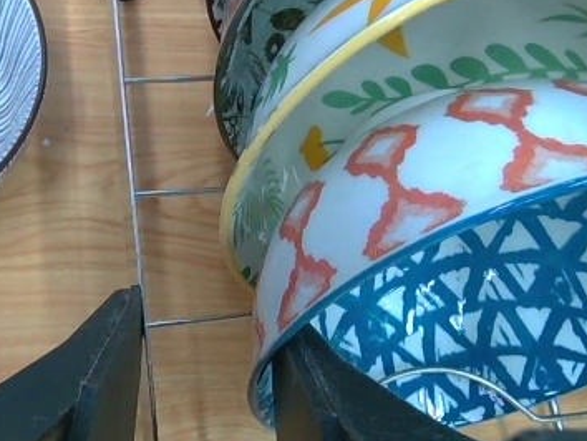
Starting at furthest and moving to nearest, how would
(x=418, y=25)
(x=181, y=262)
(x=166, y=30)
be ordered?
(x=166, y=30) > (x=181, y=262) > (x=418, y=25)

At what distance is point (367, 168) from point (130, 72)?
0.16m

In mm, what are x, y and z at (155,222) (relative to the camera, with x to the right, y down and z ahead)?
(-50, 1, 231)

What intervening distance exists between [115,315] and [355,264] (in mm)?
49

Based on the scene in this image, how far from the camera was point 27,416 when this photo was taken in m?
0.07

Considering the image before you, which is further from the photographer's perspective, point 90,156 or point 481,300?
point 90,156

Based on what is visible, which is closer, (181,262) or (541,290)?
(541,290)

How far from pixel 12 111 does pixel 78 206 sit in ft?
0.14

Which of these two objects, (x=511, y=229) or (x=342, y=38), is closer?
(x=342, y=38)

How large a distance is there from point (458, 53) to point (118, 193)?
0.12 metres

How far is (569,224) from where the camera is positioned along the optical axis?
178mm

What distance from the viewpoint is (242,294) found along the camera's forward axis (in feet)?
0.76

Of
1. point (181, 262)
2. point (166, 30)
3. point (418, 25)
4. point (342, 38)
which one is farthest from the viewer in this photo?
point (166, 30)

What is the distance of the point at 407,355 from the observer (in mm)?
191

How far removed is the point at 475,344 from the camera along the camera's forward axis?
19.3 centimetres

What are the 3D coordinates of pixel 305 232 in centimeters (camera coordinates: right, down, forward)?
(0.2, 0.2, 12.4)

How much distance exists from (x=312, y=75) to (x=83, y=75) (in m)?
0.15

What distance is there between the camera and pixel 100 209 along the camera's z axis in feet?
0.74

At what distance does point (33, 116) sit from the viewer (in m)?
0.17

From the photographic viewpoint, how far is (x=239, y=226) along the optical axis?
5.90 inches

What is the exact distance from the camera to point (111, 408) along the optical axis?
0.10 meters

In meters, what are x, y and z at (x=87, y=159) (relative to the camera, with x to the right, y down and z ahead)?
(-0.076, -0.022, 0.232)

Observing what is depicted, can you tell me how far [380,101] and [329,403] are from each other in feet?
0.39
